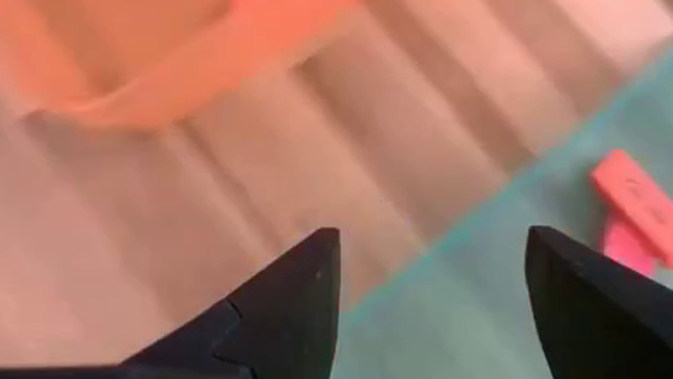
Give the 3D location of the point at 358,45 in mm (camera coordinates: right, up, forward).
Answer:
(10, 60, 231)

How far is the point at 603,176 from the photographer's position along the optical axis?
0.717 feet

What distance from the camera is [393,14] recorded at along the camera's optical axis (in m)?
0.23

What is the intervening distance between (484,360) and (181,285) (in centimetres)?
11.9

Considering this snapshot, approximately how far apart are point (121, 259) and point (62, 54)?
83 mm

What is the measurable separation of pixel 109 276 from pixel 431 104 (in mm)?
140

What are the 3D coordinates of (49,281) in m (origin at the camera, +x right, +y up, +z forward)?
(-0.102, -0.033, 0.211)

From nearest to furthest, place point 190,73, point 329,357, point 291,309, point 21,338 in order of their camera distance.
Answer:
point 291,309
point 329,357
point 190,73
point 21,338

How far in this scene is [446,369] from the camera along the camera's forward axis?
21.7cm

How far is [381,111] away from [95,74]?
11.2 centimetres

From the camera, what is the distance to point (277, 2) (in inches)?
7.05

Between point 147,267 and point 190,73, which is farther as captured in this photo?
point 147,267

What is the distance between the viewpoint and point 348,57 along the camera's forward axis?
230 mm

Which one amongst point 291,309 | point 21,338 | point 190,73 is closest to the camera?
point 291,309

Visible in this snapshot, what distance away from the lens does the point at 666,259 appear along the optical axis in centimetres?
21.2

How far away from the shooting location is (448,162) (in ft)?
0.75

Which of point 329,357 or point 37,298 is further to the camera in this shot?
point 37,298

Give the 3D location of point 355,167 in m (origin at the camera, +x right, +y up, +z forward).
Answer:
(0.008, 0.009, 0.225)

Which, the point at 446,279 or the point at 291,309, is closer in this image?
the point at 291,309

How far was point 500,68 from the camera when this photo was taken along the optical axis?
0.768ft

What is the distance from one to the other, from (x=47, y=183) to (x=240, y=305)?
169 mm

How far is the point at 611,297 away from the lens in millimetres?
73

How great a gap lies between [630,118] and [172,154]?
0.19 meters
